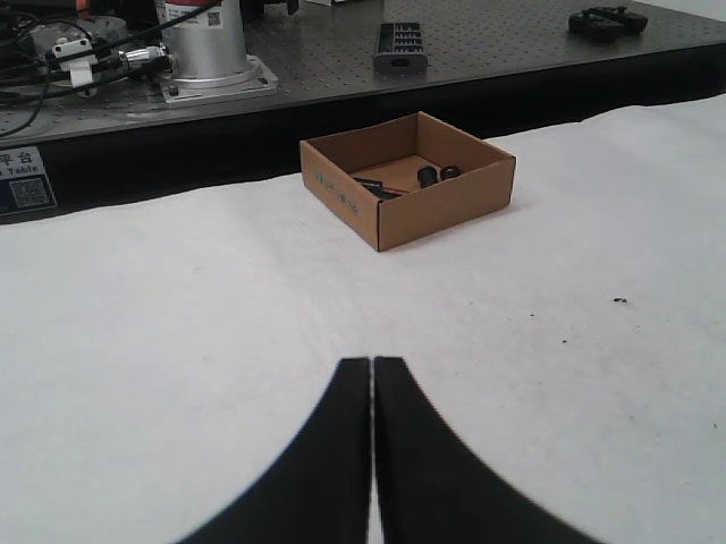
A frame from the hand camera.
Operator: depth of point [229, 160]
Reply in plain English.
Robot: About 64.0 cm.
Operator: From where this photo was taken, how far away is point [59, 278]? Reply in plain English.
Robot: That's 45.6 cm.
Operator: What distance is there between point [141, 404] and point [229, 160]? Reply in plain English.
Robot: I get 35.4 cm.
